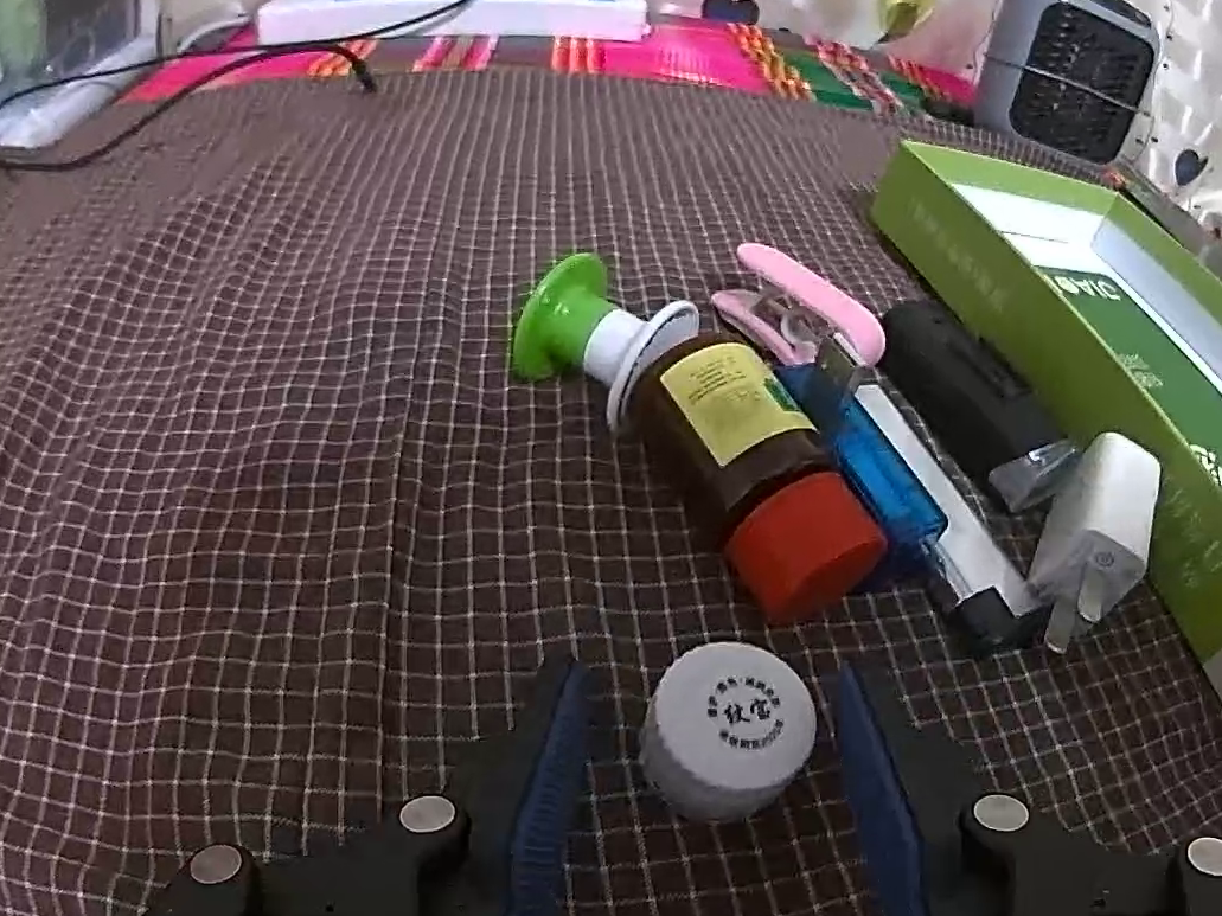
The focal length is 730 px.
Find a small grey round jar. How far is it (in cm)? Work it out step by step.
Position in the image: (729, 726)
Edges: (661, 677), (787, 786)
Span in pixels = √((787 − 661)² + (786 − 677)²) = 167 px
Real span ≈ 2.6 cm
Distance = focal length × real span ÷ span in pixels = 730 × 2.6 ÷ 167 = 11.4 cm
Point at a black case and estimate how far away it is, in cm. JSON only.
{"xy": [958, 386], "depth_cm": 18.5}
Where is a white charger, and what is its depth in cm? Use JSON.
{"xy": [1094, 540], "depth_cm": 14.1}
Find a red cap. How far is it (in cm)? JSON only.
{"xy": [807, 545], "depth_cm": 12.9}
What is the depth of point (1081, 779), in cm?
13.2
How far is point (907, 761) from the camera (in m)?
0.088
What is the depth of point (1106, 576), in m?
0.144
